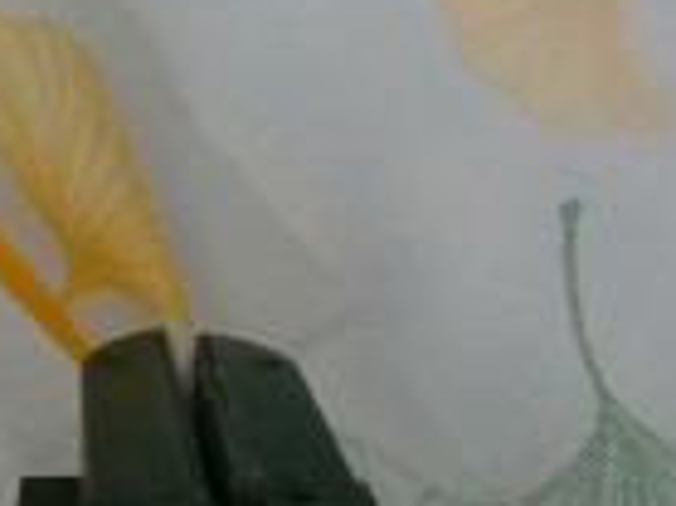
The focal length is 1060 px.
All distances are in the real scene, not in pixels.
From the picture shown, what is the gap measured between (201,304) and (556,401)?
0.055 m

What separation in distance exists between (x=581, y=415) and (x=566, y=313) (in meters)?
0.016

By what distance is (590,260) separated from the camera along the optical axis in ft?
0.576

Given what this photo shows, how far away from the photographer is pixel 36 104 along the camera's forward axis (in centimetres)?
15.9

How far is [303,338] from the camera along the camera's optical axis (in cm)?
16.4

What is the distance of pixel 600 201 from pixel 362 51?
0.144 feet

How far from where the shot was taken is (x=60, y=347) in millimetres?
148

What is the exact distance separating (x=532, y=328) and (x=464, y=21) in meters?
0.052

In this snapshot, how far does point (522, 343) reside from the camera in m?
0.169

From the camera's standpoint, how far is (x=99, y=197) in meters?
0.158

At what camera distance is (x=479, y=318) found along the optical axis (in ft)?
0.554

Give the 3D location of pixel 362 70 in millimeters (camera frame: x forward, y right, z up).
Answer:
(178, 3, 29)

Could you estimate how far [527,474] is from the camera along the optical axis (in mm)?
162

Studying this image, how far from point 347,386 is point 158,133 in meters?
0.048

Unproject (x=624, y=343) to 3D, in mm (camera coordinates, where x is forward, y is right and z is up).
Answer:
(172, 42, -14)

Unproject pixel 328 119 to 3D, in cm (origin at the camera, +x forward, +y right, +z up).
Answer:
(17.4, -0.2, 2.1)

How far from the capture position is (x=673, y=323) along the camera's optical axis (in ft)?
0.572
